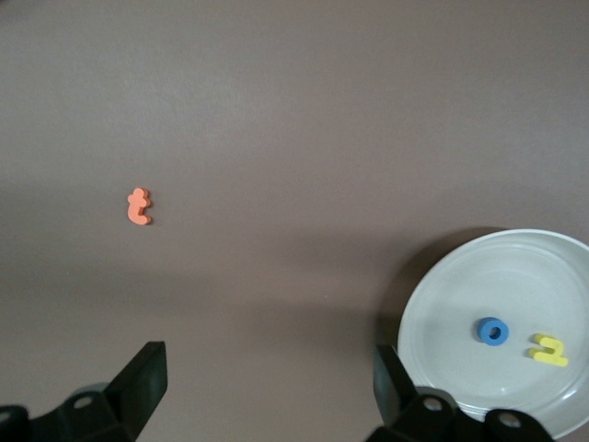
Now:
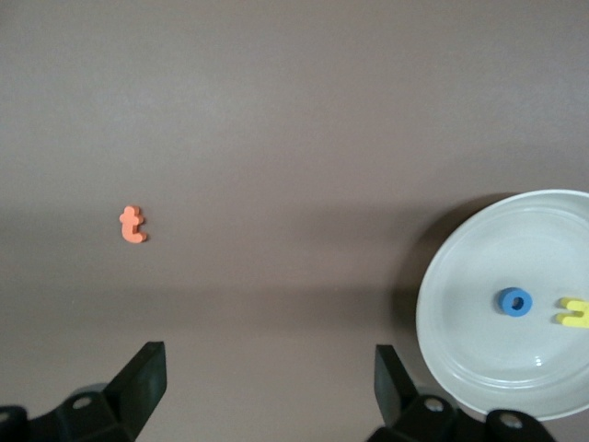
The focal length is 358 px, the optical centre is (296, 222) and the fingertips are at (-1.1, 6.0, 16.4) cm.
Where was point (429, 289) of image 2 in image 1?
[414, 309]
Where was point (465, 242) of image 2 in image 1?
[453, 268]
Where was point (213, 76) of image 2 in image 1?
[239, 77]
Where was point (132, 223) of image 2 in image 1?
[139, 205]
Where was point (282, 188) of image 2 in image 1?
[289, 193]
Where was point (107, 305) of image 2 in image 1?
[102, 282]
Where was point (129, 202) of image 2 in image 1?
[139, 184]
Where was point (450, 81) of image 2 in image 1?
[459, 116]
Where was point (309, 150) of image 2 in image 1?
[320, 160]
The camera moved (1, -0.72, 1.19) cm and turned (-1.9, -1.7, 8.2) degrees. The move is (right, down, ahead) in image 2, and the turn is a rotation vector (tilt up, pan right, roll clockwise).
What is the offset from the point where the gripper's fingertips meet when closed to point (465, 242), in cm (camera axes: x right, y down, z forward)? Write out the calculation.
Match in image 1: (453, 268)
Lens distortion: small
Corrected for the turn = (453, 268) rotated by (1.9, 1.7, -8.2) degrees = (470, 233)
Parallax in y = 233 - 242 = -9 px, too small to triangulate
Depth by eye ≈ 29.1 cm
Right of the camera = (x - centre x) × depth / focal length = (465 - 296) × 29.1 / 358 = 13.7 cm
Down from the camera = (y - centre y) × depth / focal length = (242 - 222) × 29.1 / 358 = 1.6 cm
From the fingertips = (right, down, depth) - fingertips = (13.7, 1.6, 29.1) - (-1.1, 6.0, 16.4) = (14.8, -4.4, 12.7) cm
Between the fingers? no
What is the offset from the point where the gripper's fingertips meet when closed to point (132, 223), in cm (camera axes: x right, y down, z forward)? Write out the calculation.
Match in image 1: (139, 205)
Lens distortion: small
Corrected for the turn = (139, 205) rotated by (1.9, 1.7, -8.2) degrees = (150, 215)
Parallax in x = 150 - 132 = 18 px
Pixels from centre = 150 - 296 = -146 px
Depth = (focal length × move right - pixels from centre × move ahead) / parallax = (358 × 1 - (-146) × 1.19) / 18 = (358 - (-173.74)) / 18 = 531.74 / 18 = 29.5 cm
Right of the camera = (x - centre x) × depth / focal length = (132 - 296) × 29.5 / 358 = -13.5 cm
Down from the camera = (y - centre y) × depth / focal length = (223 - 222) × 29.5 / 358 = 0.1 cm
From the fingertips = (right, down, depth) - fingertips = (-13.5, 0.1, 29.5) - (-1.1, 6.0, 16.4) = (-12.4, -5.9, 13.1) cm
Between the fingers? no
